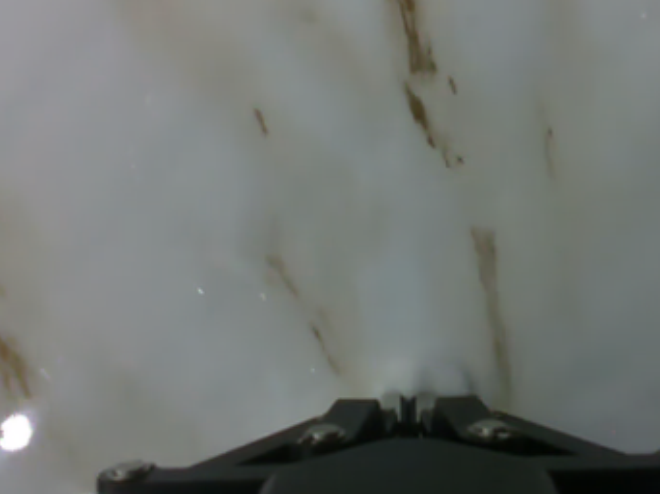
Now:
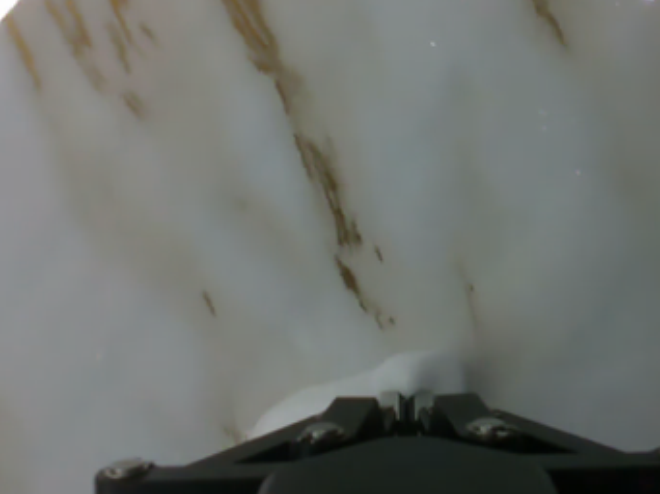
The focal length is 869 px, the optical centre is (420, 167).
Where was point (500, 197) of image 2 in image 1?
[594, 38]
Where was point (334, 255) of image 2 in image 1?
[404, 82]
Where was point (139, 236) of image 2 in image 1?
[189, 39]
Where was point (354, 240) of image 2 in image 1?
[427, 67]
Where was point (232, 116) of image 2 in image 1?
out of view
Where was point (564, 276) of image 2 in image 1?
[652, 130]
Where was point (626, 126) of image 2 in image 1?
out of view
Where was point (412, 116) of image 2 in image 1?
out of view
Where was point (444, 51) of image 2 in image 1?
out of view
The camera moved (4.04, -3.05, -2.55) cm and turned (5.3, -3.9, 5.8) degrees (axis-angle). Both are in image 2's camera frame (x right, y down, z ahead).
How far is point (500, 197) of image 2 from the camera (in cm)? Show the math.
Same point in image 1: (594, 38)
Lens distortion: small
With the camera's turn undone = (594, 38) rotated by (-5.3, 3.9, -5.8) degrees = (644, 98)
Disparity in x = 644 − 500 = 144 px
Pixels from centre = 644 − 420 = 224 px
Depth = (focal length × move right − pixels from centre × move ahead) / disparity = (869 × 4.04 − 224 × (-2.55)) / 144 = (3510.76 − (-571.2)) / 144 = 4081.96 / 144 = 28.3 cm
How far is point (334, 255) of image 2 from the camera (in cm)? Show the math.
Same point in image 1: (404, 82)
Lens distortion: small
With the camera's turn undone = (404, 82) rotated by (-5.3, 3.9, -5.8) degrees = (459, 162)
Disparity in x = 459 − 334 = 125 px
Pixels from centre = 459 − 420 = 39 px
Depth = (focal length × move right − pixels from centre × move ahead) / disparity = (869 × 4.04 − 39 × (-2.55)) / 125 = (3510.76 − (-99.45)) / 125 = 3610.21 / 125 = 28.9 cm
